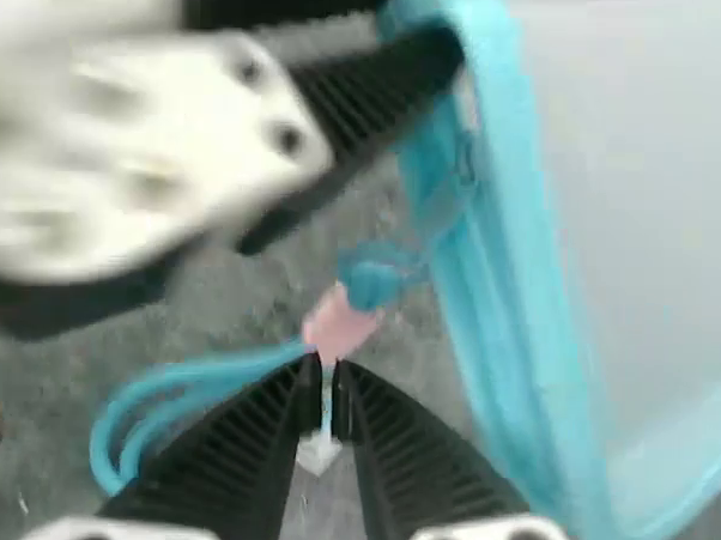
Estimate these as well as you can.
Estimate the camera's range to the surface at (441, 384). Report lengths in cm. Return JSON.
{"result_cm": 18.7}
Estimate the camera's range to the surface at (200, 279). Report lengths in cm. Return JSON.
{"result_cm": 18.8}
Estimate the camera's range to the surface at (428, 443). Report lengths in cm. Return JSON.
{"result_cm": 9.5}
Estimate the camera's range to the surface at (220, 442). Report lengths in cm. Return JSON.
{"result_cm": 9.4}
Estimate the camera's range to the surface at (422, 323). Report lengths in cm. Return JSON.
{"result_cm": 19.0}
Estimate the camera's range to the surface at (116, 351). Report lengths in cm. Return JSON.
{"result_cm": 18.3}
